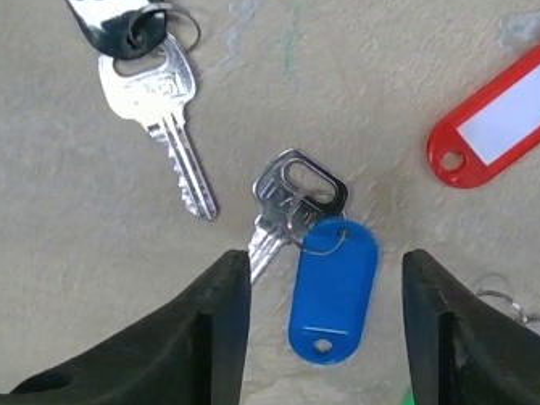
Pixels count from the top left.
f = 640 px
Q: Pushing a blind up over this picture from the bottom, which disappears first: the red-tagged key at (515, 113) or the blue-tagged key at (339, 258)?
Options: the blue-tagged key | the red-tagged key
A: the blue-tagged key
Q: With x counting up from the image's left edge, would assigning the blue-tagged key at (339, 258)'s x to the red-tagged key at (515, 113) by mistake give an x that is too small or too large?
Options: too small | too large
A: too small
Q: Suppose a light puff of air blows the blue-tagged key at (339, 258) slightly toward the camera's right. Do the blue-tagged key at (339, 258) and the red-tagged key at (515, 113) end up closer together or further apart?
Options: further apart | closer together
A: closer together
